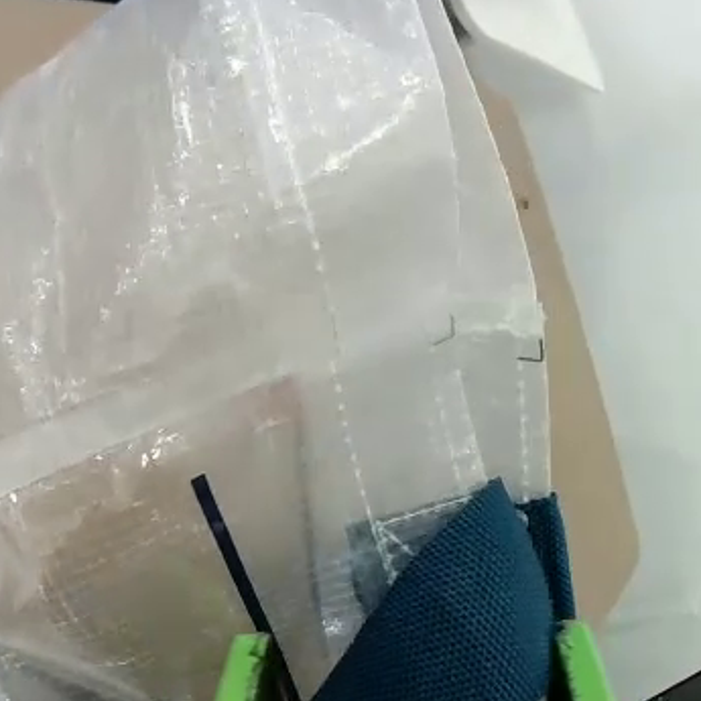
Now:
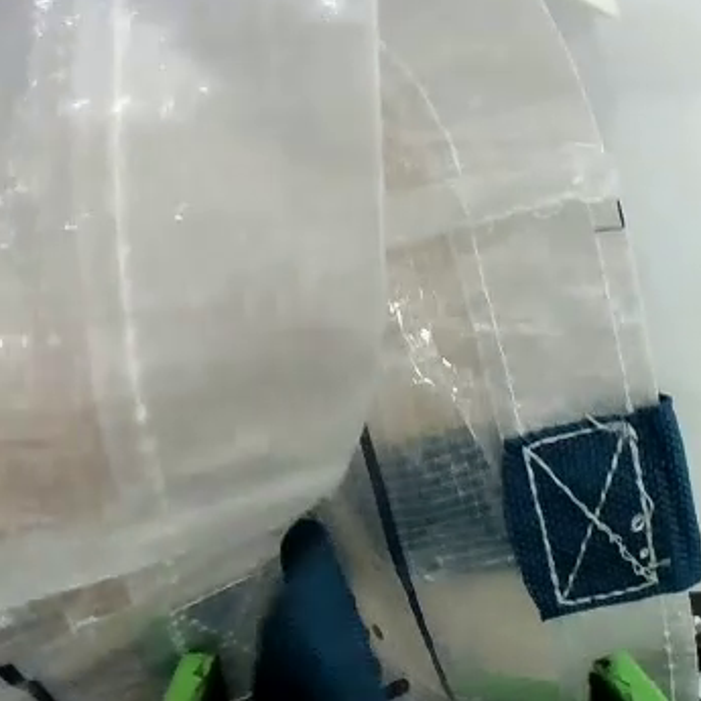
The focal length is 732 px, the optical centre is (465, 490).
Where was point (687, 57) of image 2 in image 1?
[672, 129]
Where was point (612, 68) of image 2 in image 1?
[599, 140]
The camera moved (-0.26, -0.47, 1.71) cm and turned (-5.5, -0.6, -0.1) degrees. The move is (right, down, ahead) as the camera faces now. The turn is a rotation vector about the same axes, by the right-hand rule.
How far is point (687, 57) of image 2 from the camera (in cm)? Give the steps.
Same point in image 1: (672, 129)
Lens distortion: too large to triangulate
Depth: about 117.0 cm
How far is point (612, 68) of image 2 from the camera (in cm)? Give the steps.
Same point in image 1: (599, 140)
Lens distortion: too large to triangulate
Depth: about 124.7 cm
